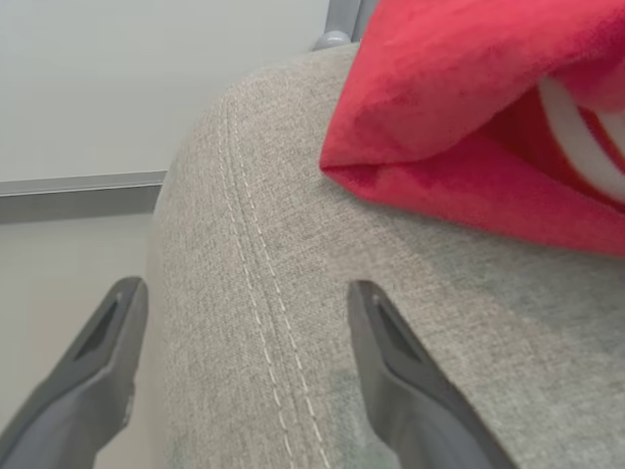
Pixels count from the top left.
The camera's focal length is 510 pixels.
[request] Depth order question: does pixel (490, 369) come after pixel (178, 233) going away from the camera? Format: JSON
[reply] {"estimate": false}
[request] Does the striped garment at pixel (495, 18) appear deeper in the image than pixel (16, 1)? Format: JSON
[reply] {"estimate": false}
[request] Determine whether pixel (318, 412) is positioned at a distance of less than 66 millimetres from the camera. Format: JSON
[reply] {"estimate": false}
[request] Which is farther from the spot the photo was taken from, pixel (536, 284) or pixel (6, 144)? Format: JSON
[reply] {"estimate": "pixel (6, 144)"}
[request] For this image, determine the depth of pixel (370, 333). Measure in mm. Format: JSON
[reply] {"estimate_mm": 93}
